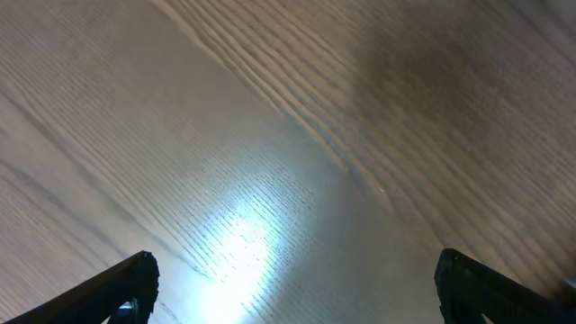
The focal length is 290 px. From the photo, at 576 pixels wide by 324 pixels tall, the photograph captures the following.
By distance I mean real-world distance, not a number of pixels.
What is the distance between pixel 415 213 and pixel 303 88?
0.160 meters

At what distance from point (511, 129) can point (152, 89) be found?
34.9 cm

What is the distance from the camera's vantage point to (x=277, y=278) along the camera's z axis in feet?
0.992

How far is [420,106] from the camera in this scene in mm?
269

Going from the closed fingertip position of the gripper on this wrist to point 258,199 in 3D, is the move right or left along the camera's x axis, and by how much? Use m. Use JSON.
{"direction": "left", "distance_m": 0.031}

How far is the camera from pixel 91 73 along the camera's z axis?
1.027 feet

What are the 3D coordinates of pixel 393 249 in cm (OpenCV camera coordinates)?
(10.1, 8.5, 28.3)

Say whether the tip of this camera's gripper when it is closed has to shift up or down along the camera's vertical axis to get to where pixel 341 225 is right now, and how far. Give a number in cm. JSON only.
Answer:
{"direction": "down", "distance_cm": 2.8}

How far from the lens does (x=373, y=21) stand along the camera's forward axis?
268 mm

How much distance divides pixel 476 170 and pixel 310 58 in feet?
0.611

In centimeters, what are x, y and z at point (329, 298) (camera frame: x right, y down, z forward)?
(4.0, 13.8, 29.6)

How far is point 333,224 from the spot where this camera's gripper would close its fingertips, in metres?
0.201

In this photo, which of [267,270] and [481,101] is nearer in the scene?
[481,101]

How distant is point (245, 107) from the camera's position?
0.292 m

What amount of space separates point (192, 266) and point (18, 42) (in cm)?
31.5

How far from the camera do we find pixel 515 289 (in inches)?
2.58

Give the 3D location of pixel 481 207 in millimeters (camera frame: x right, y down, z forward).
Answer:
(178, 42, 268)

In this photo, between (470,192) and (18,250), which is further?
(18,250)

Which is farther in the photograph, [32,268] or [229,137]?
[32,268]

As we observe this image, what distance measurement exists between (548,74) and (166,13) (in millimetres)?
361

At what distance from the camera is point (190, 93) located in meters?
0.299

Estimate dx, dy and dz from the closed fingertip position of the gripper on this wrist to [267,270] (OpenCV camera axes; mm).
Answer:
(-22, 78, 208)

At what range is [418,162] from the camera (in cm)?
27.3

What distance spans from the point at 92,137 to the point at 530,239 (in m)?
0.453

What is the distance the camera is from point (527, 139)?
10.16 inches
